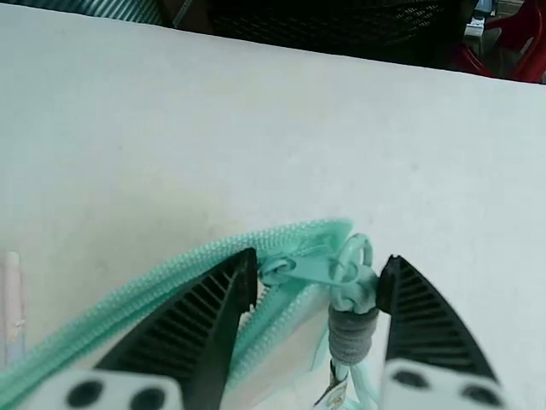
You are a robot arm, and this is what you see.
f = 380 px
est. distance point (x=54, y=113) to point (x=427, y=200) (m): 0.33
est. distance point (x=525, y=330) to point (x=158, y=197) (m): 0.30
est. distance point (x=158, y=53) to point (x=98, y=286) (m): 0.22
